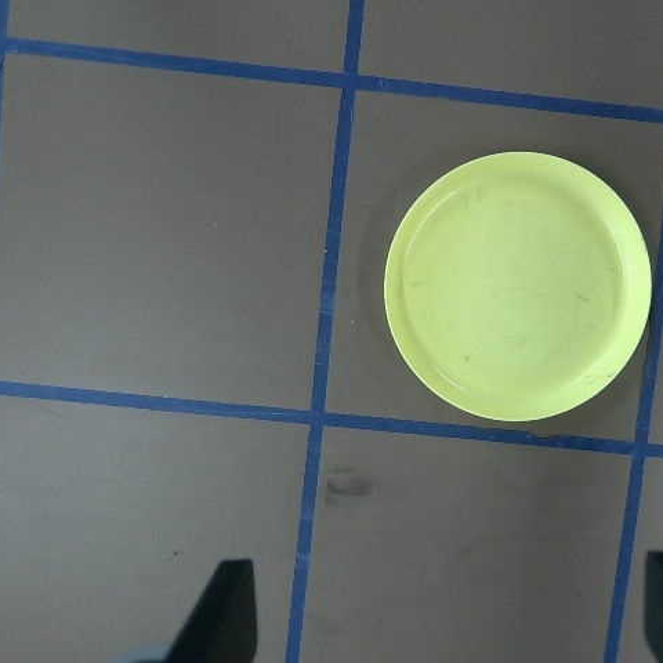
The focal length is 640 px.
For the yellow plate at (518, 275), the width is 185 millimetres.
